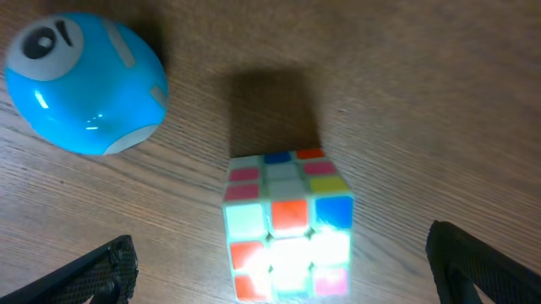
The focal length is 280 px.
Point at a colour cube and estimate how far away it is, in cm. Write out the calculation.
Location: (288, 225)
Edge pixels: (226, 229), (351, 220)
Apparent span = √((351 − 226)² + (229 − 220)²) = 125 px
Actual span ≈ 5.4 cm
Distance = focal length × actual span ÷ apparent span = 280 × 5.4 ÷ 125 = 12.1 cm
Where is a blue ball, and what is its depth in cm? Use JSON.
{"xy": [85, 80], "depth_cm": 9.8}
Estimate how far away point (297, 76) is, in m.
0.153
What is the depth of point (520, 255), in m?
0.198
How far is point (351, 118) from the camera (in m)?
0.162
